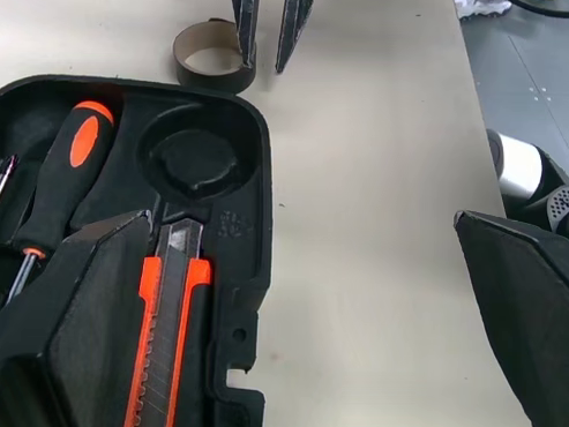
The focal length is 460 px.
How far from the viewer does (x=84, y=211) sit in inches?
7.43

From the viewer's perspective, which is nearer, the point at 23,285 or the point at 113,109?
the point at 23,285

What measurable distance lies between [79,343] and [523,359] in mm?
73

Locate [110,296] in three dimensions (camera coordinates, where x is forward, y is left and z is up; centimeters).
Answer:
(7.8, 3.0, -1.4)

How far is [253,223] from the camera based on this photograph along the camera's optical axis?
196 mm

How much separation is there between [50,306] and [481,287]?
80 mm

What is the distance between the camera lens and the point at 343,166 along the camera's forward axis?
0.794ft

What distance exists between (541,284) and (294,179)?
0.550ft

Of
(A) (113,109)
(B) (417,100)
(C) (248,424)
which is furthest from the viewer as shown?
(B) (417,100)

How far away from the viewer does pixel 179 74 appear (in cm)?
26.4

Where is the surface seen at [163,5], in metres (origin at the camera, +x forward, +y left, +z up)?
(0.305, 0.083, 0.144)

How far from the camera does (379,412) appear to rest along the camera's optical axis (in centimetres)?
17.8

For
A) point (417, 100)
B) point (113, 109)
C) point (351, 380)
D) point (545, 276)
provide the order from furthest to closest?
point (417, 100), point (113, 109), point (351, 380), point (545, 276)

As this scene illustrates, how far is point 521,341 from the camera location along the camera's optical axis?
0.263ft

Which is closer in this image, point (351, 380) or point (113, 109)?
point (351, 380)

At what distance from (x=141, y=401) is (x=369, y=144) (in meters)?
0.17

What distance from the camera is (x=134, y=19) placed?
294 millimetres

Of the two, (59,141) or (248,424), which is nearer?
(248,424)

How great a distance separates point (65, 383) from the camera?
6.2cm

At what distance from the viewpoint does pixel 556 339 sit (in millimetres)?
71

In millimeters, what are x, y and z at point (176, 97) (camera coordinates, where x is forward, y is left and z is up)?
(226, 55, 59)

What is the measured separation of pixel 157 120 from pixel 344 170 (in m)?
0.10

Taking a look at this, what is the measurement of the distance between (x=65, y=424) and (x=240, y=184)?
0.15m
